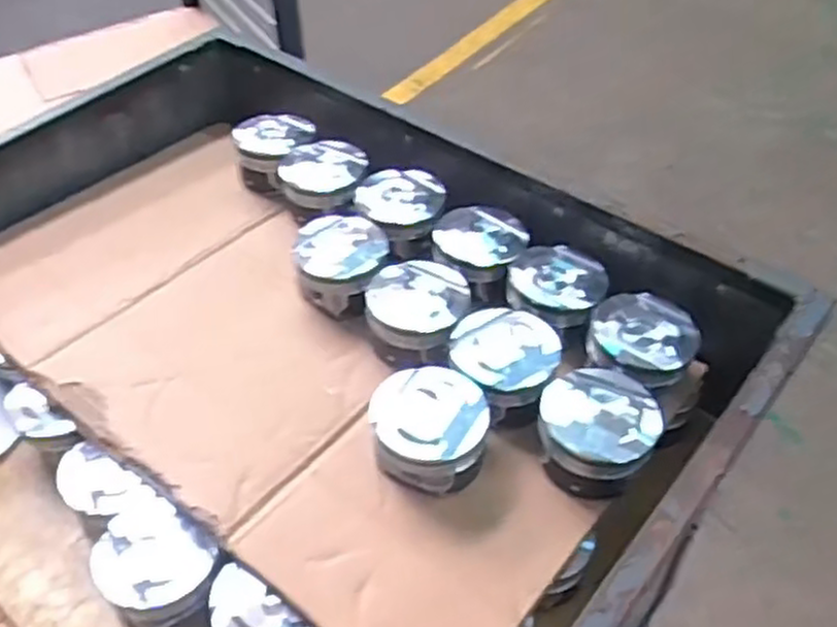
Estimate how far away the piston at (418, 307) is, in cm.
68.4
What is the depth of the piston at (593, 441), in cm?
59.2
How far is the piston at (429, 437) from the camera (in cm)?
60.1
